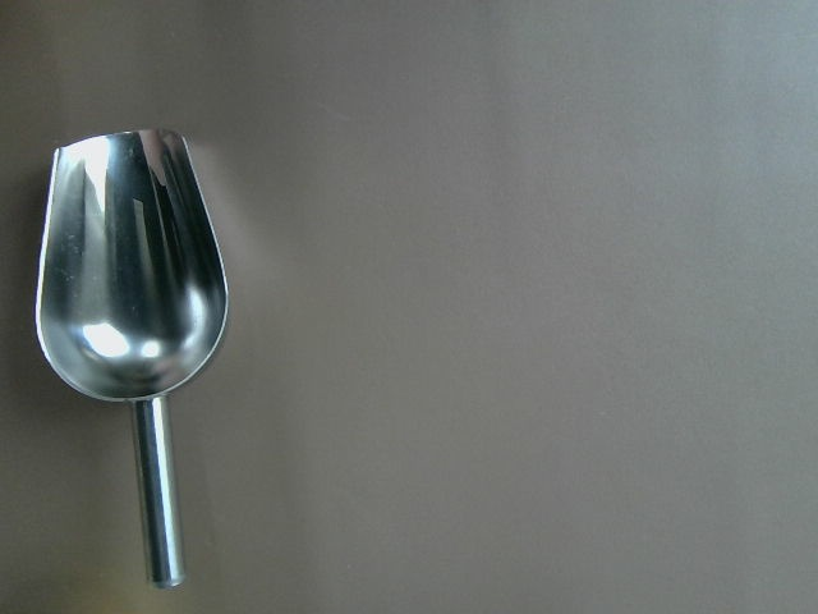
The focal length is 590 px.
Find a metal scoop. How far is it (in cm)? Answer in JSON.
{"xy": [132, 288], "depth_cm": 31.7}
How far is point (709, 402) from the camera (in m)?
0.356
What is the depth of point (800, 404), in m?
0.358
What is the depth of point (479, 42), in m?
0.333
